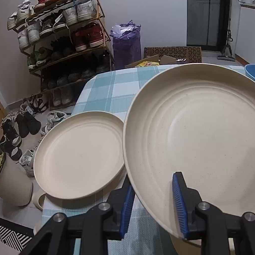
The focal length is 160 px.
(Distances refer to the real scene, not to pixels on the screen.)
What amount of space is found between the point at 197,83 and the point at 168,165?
0.108 m

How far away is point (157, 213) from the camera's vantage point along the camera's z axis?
98mm

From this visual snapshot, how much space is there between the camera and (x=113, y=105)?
0.386 m

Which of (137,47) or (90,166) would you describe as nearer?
(90,166)

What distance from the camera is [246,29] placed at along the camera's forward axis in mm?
1202

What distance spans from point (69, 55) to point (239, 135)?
3.697 ft

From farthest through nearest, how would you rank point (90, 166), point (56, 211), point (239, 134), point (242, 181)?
point (90, 166) → point (56, 211) → point (239, 134) → point (242, 181)

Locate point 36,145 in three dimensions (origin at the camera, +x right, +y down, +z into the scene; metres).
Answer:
(-0.683, 0.121, 1.001)

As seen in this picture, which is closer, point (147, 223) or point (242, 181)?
point (242, 181)

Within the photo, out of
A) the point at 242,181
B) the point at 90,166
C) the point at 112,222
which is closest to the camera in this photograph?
the point at 112,222

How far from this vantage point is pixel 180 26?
3.337ft

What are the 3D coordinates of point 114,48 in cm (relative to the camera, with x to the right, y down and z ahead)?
(-10.4, -51.3, 92.3)

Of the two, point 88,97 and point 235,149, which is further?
point 88,97

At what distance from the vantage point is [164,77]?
16.0 centimetres

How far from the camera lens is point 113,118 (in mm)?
309

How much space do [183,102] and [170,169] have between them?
7.7 cm

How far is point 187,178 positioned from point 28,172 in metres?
0.972

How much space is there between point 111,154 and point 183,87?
0.167 metres

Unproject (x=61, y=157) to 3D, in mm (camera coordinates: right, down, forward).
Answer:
(-132, 57, 281)

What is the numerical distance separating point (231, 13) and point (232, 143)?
85.71 inches

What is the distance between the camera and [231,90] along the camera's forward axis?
161mm

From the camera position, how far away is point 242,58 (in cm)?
146.7

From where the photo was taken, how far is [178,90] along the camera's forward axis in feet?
0.546
